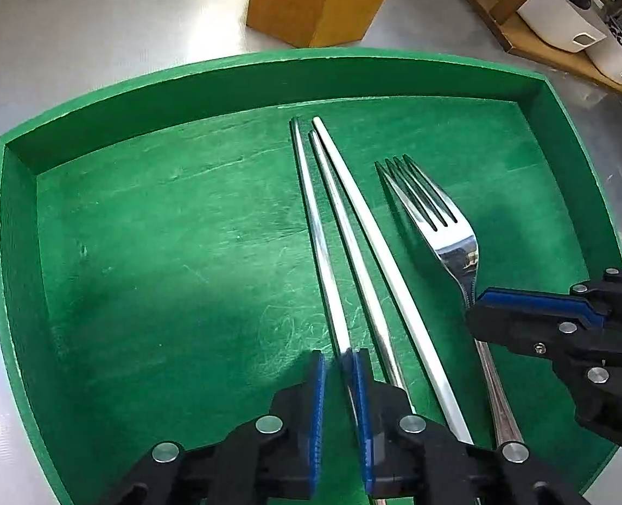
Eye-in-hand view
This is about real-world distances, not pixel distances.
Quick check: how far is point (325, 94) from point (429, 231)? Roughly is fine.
0.08 m
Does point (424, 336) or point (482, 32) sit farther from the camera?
point (482, 32)
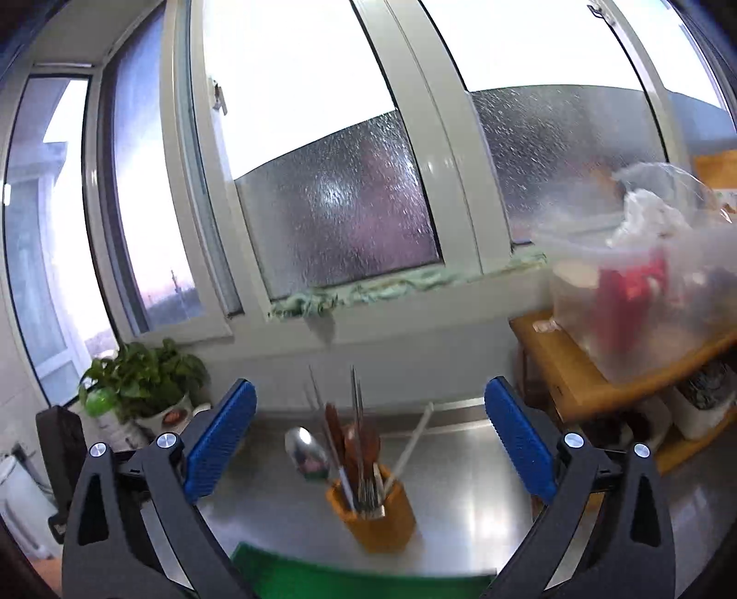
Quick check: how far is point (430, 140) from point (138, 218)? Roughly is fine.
0.71 m
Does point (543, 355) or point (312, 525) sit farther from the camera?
point (312, 525)
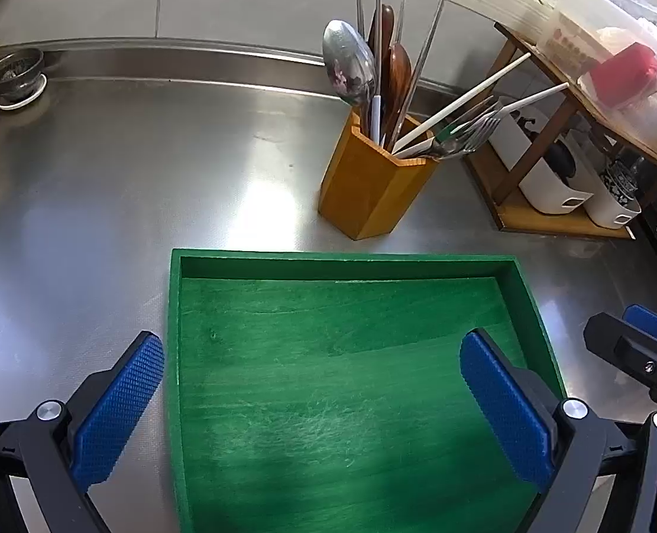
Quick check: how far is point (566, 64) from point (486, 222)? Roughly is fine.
0.25 m
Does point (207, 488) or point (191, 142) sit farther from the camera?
point (191, 142)
